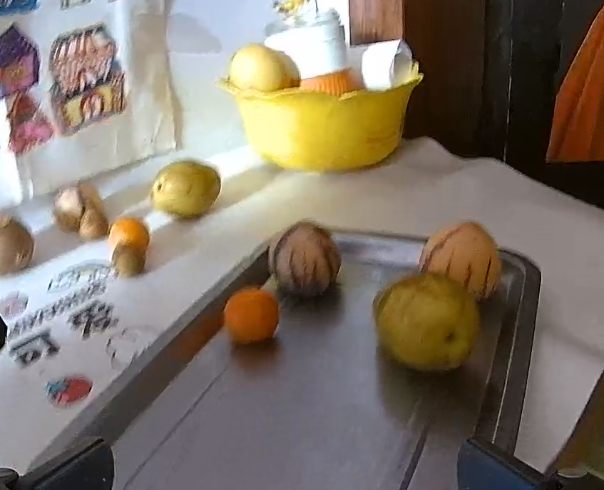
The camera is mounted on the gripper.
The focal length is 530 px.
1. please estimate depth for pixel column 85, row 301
Depth: 0.36 meters.
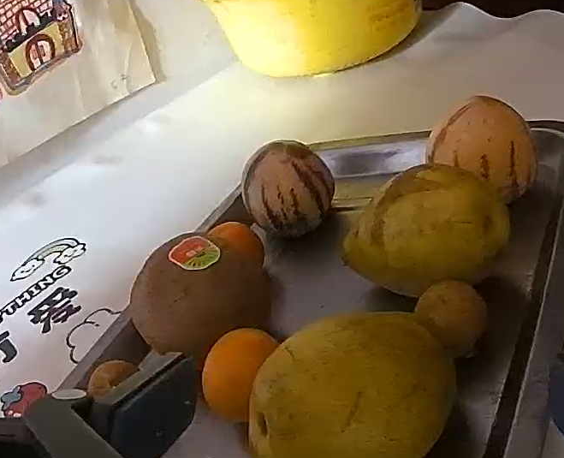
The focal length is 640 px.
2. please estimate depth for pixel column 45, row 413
Depth: 0.09 meters.
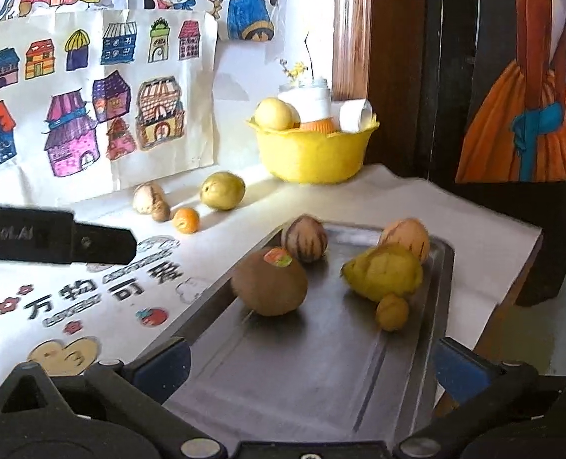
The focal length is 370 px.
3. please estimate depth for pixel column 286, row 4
Depth: 0.60 meters.
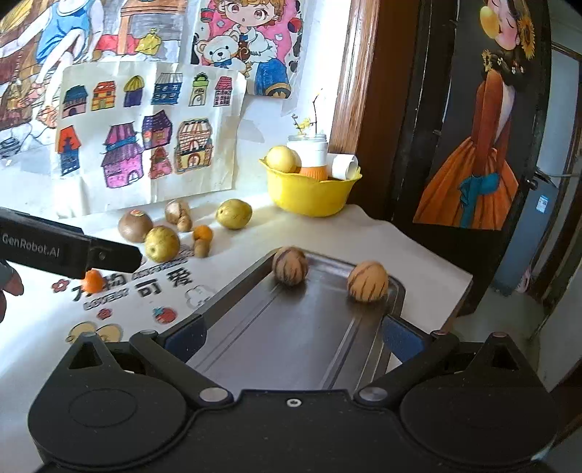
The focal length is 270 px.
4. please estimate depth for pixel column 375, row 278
Depth: 0.31 meters.
